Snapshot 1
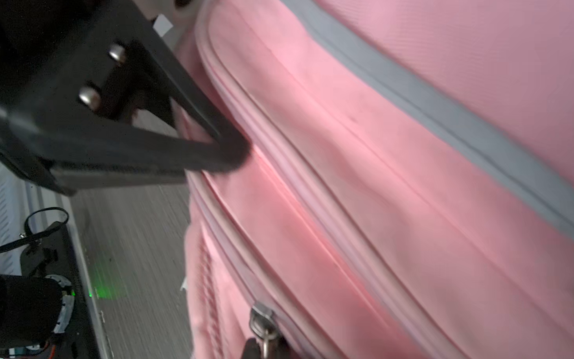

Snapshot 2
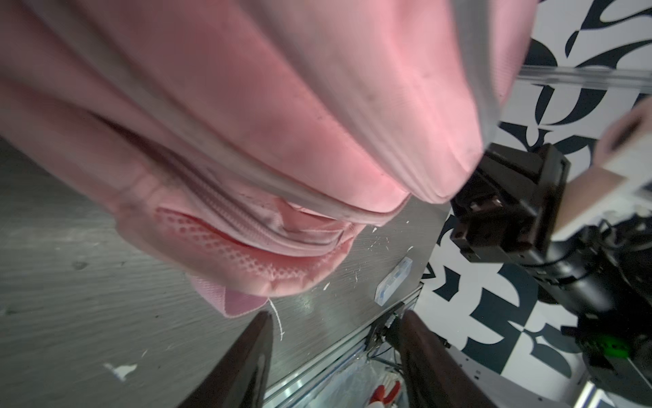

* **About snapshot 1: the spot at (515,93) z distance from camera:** 3.3 in
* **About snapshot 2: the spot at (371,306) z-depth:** 18.1 in
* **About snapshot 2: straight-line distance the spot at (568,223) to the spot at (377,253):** 9.9 in
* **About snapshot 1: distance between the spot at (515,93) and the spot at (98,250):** 14.6 in
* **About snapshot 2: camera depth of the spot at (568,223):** 6.3 in
